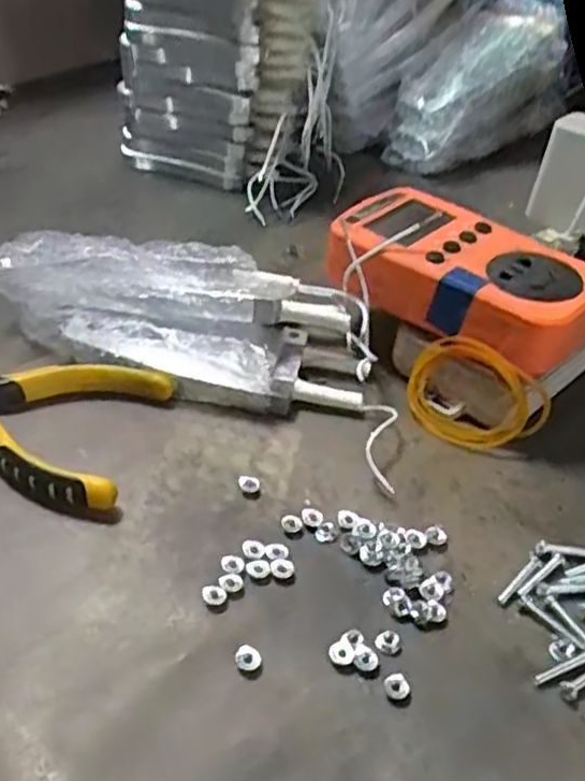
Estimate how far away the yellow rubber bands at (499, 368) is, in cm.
35.2
